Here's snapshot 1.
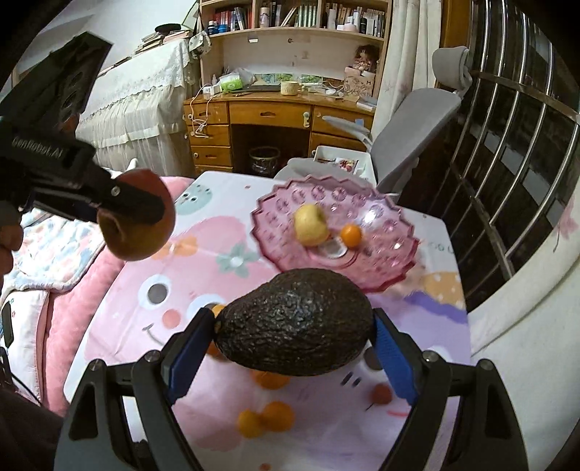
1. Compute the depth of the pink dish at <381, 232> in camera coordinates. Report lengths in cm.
39.2
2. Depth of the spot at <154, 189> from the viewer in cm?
12.8
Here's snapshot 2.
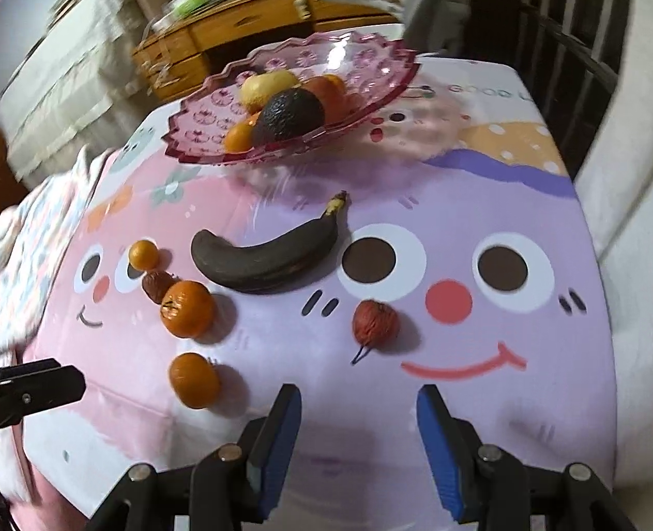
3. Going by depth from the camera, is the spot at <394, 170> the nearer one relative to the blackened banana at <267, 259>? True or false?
False
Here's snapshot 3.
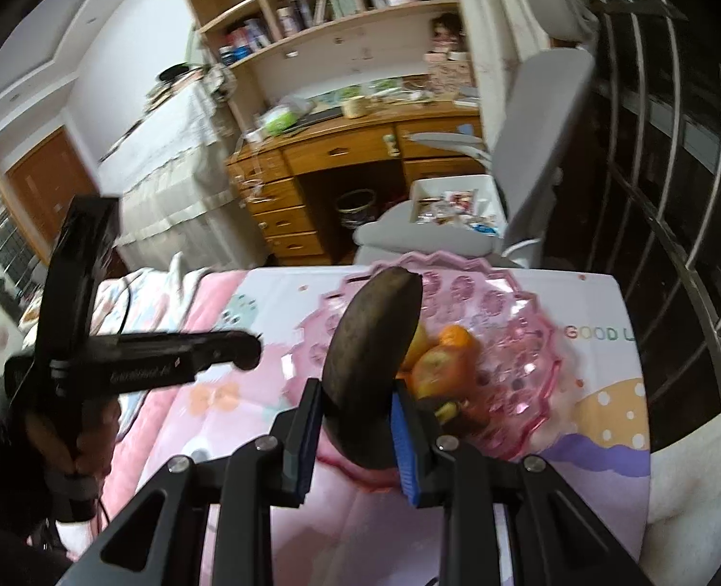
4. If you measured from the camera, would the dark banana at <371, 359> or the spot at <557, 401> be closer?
dark banana at <371, 359>
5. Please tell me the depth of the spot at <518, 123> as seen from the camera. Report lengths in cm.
52.6
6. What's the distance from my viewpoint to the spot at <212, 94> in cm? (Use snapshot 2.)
35.2
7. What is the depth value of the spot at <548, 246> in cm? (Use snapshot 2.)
20.6
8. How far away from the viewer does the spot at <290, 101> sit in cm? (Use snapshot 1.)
98.6
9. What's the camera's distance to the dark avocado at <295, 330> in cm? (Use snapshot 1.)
8.9
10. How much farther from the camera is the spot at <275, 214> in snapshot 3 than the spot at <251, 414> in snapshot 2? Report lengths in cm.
120.6
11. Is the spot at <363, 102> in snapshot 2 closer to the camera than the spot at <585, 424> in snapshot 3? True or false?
False
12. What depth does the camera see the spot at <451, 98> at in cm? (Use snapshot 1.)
36.7
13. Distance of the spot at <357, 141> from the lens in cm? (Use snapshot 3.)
102.8
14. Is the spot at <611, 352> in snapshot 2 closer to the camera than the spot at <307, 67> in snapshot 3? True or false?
True
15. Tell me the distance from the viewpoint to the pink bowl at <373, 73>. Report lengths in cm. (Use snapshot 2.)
32.0
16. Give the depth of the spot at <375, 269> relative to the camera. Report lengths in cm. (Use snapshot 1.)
34.2
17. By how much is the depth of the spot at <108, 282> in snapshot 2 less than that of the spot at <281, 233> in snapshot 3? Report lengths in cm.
118.6
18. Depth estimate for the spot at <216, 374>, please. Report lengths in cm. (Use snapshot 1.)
25.0
